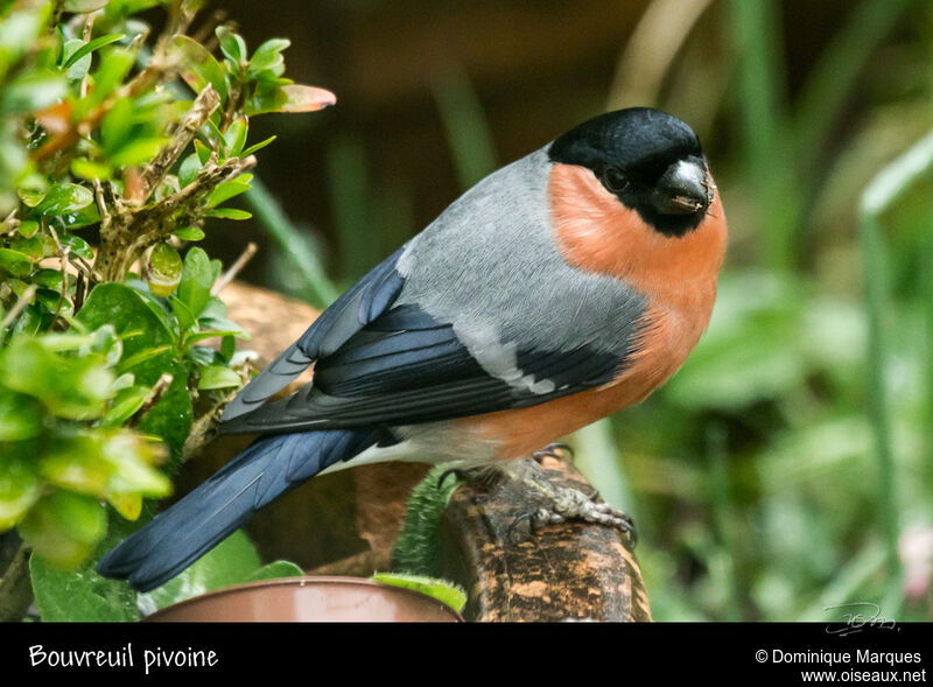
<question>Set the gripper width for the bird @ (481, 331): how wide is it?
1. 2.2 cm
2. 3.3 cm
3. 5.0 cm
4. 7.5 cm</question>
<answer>4</answer>
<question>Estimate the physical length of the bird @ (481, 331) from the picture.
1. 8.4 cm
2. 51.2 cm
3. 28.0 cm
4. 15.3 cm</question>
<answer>4</answer>
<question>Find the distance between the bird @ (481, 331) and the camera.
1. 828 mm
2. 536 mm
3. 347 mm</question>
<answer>3</answer>
